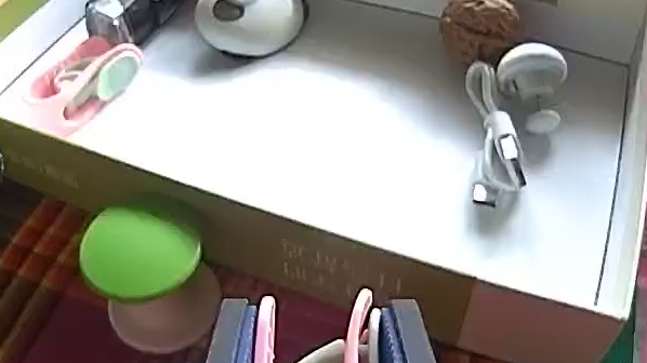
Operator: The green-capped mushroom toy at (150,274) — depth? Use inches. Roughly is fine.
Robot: 6 in
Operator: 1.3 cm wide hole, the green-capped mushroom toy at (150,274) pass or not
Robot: no
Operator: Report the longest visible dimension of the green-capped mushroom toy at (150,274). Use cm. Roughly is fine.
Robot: 4 cm
